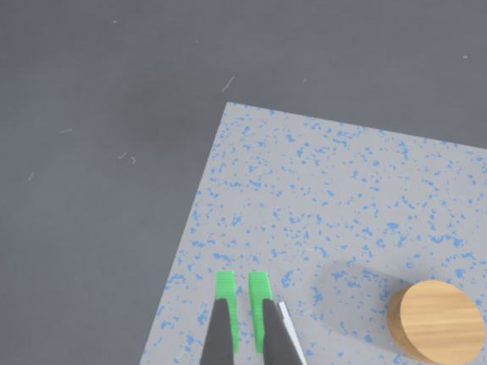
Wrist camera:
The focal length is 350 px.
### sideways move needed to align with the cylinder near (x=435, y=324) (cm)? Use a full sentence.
The side offset from the fingertips to the cylinder near (x=435, y=324) works out to 11.5 centimeters right.

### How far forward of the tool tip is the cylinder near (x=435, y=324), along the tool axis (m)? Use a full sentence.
Depth-wise, along the approach, the cylinder near (x=435, y=324) lies in front of the fingers by 0.036 meters.

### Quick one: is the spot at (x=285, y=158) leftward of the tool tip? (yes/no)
No

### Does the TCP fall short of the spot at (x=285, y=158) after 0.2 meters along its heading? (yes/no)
No

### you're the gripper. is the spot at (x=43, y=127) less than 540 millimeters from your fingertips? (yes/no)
Yes

